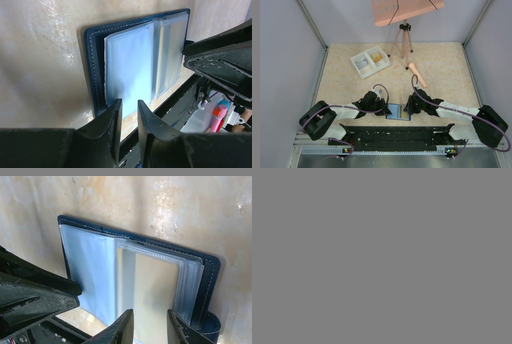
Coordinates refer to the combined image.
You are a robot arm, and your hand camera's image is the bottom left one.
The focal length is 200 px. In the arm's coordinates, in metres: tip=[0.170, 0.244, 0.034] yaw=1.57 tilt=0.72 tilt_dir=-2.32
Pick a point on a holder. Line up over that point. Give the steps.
Holder: pixel (210, 273)
Going straight down, the gripper lands at: (158, 305)
Error right in the picture ~ 0.037 m
Error up in the picture ~ 0.034 m
Picture right, in the arm's axes = (cos(yaw), sin(yaw)) = (cos(1.57), sin(1.57)) = (0.001, 1.000)
Picture up, in the arm's axes = (-sin(yaw), cos(yaw)) = (-1.000, 0.001)
Move = error right * picture right + error up * picture up = 0.037 * (0.001, 1.000) + 0.034 * (-1.000, 0.001) = (-0.034, 0.037) m
Target = tip + move = (0.170, 0.244) + (-0.034, 0.037) = (0.136, 0.281) m
Length of the move = sqrt((-0.034)**2 + 0.037**2) = 0.050 m
Lined up before the move (within 0.02 m)? 0.050 >= 0.02, so no
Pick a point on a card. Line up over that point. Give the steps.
Card: pixel (148, 284)
Going straight down, the gripper lands at: (158, 305)
Error right in the picture ~ -0.010 m
Error up in the picture ~ 0.017 m
Picture right, in the arm's axes = (cos(yaw), sin(yaw)) = (cos(1.57), sin(1.57)) = (0.001, 1.000)
Picture up, in the arm's axes = (-sin(yaw), cos(yaw)) = (-1.000, 0.001)
Move = error right * picture right + error up * picture up = -0.010 * (0.001, 1.000) + 0.017 * (-1.000, 0.001) = (-0.017, -0.010) m
Target = tip + move = (0.170, 0.244) + (-0.017, -0.010) = (0.153, 0.234) m
Length of the move = sqrt((-0.017)**2 + (-0.010)**2) = 0.01972 m
Lined up before the move (within 0.02 m)? 0.01972 < 0.02, so yes
